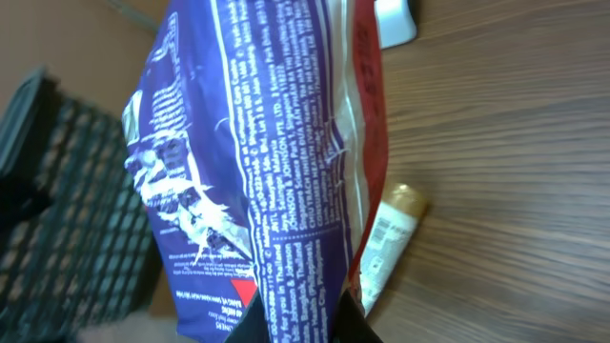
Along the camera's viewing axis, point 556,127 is twenty-seven centimetres out.
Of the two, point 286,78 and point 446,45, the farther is point 446,45.
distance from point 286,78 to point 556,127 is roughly thirty-one centimetres
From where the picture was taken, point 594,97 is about twenty-six centimetres away.
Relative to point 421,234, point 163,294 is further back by twenty-six centimetres.
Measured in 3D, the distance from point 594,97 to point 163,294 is sixty-seven centimetres.
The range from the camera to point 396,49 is forty-one centimetres.
